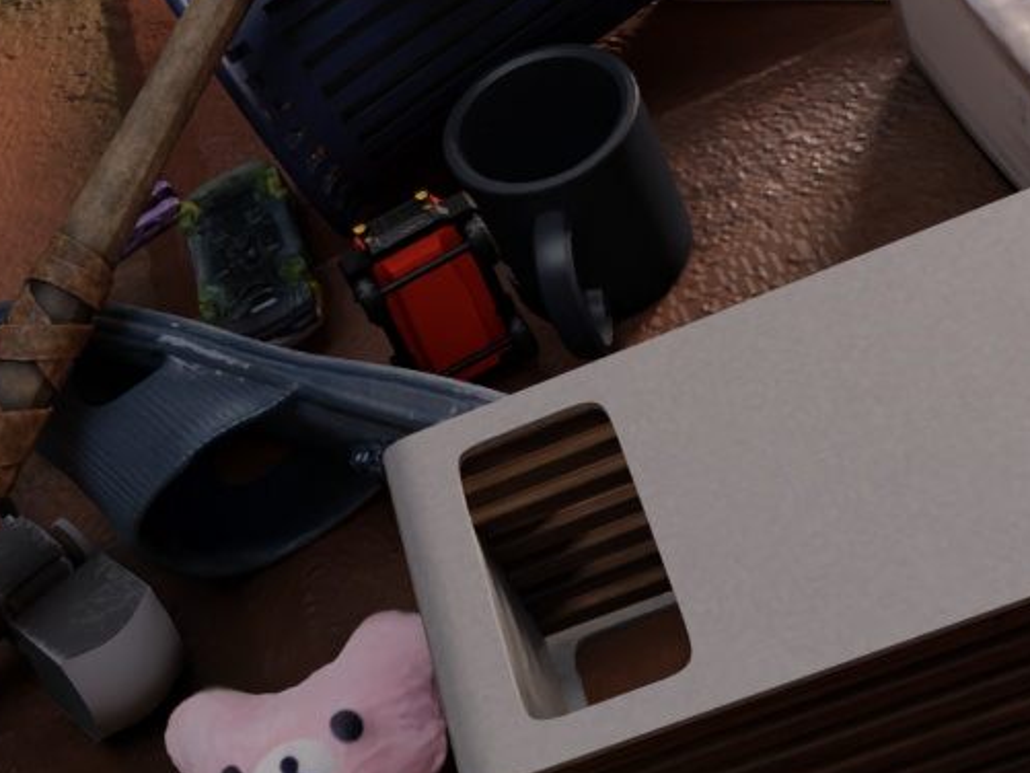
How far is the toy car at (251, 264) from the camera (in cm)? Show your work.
Endpoints: (227, 171), (289, 347)
Real size ≈ 7.6 cm
Size in pixels = √((289 - 227)² + (347 - 171)²) = 187 px
Focal length ≈ 1890 px
Depth = focal length · real size / size in pixels = 1890 · 7.6 / 187 = 76.8 cm
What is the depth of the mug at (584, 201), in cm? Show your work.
Endpoints: (506, 62), (647, 310)
Real size ≈ 10.2 cm
Size in pixels = √((647 - 506)² + (310 - 62)²) = 285 px
Depth = focal length · real size / size in pixels = 1890 · 10.2 / 285 = 67.6 cm
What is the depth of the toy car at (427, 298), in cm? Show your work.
Endpoints: (395, 207), (483, 381)
Real size ≈ 6.9 cm
Size in pixels = √((483 - 395)² + (381 - 207)²) = 195 px
Depth = focal length · real size / size in pixels = 1890 · 6.9 / 195 = 66.9 cm
